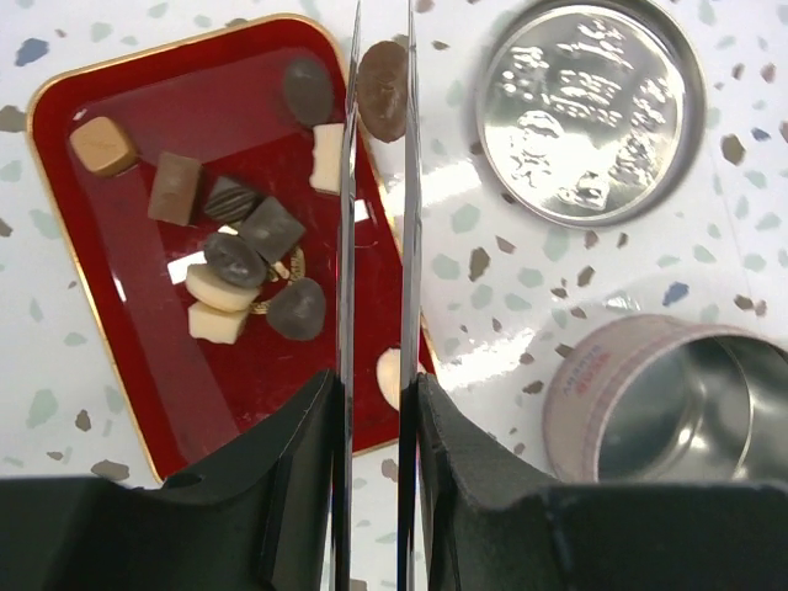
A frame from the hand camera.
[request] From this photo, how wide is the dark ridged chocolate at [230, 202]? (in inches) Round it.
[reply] about 1 in
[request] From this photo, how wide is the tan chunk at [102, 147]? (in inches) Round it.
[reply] about 1 in
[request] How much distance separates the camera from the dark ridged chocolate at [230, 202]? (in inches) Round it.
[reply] about 10 in
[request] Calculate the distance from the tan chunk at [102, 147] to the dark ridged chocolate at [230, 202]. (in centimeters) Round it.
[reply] about 7 cm
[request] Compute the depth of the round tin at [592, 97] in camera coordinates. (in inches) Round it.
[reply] about 11 in
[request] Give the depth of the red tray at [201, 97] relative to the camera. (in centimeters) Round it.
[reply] about 27 cm
